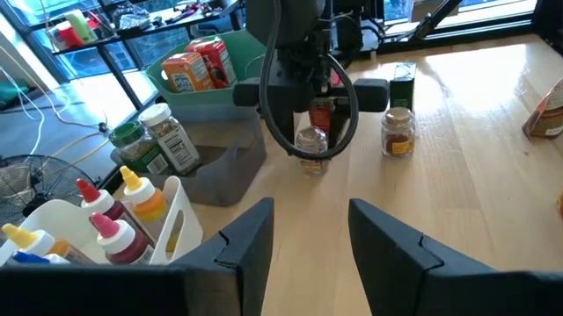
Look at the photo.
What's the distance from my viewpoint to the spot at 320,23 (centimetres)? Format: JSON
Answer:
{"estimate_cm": 28.5}
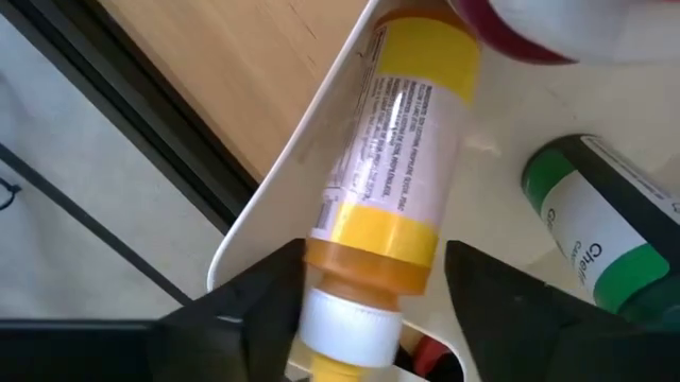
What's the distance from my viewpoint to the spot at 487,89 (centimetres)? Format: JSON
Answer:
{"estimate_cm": 12.7}
